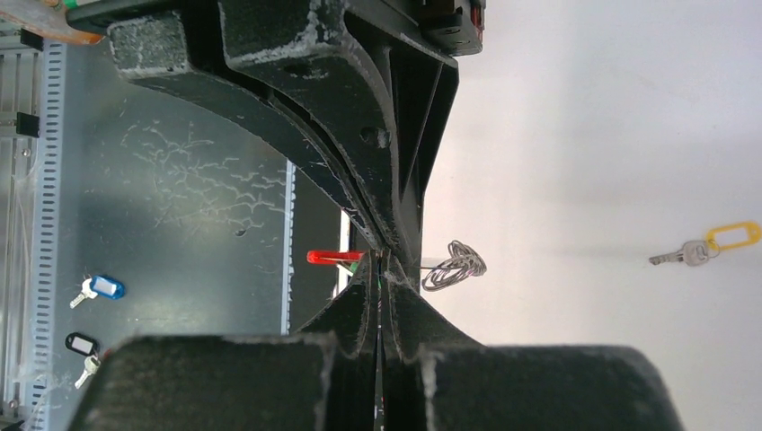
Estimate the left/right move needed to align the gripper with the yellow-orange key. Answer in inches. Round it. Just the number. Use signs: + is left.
-14

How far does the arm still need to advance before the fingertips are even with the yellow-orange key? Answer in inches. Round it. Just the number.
6

